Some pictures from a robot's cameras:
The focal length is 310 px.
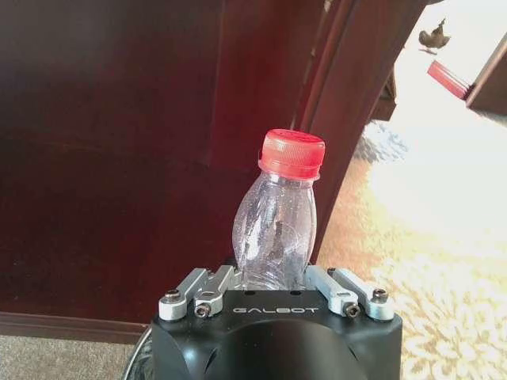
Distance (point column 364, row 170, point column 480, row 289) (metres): 0.47
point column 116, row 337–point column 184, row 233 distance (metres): 0.21
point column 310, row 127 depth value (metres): 0.33
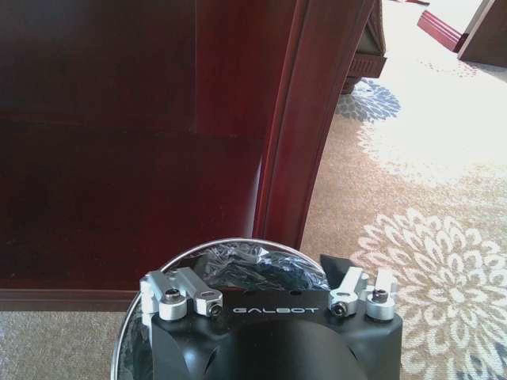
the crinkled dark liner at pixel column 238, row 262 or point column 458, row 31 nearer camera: crinkled dark liner at pixel column 238, row 262
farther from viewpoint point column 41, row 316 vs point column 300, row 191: point column 41, row 316
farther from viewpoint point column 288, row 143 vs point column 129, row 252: point column 129, row 252
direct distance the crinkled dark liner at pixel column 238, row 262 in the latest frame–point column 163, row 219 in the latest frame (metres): 0.28
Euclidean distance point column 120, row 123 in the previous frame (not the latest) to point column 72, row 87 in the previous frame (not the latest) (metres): 0.12
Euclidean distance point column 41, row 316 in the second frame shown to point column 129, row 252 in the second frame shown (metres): 0.18
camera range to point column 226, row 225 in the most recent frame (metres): 0.60
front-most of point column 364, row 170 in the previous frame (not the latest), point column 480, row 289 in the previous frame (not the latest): point column 480, row 289 in the previous frame (not the latest)
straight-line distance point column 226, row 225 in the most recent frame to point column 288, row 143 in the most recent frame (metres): 0.28
